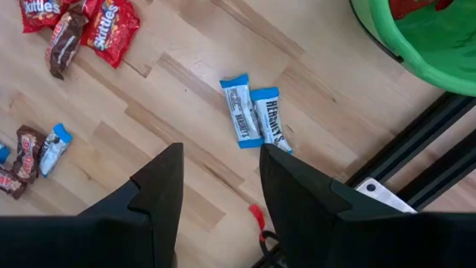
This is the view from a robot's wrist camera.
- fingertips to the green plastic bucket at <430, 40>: 8 inches to the right; 1 inch up; 7 inches forward
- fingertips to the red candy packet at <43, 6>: 8 inches to the left; 2 inches up; 10 inches forward
